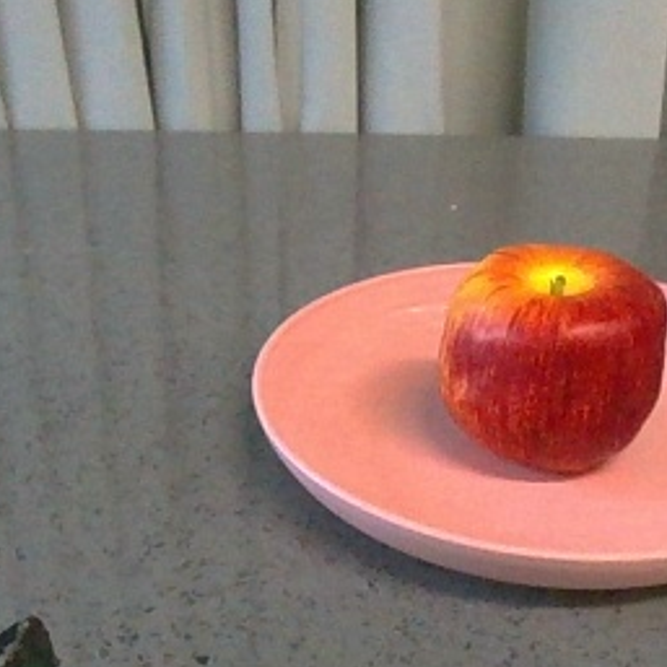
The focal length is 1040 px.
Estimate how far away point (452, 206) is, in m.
0.593
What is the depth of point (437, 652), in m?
0.269
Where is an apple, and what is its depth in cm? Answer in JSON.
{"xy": [556, 356], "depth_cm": 29.7}
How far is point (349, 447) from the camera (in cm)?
34.4
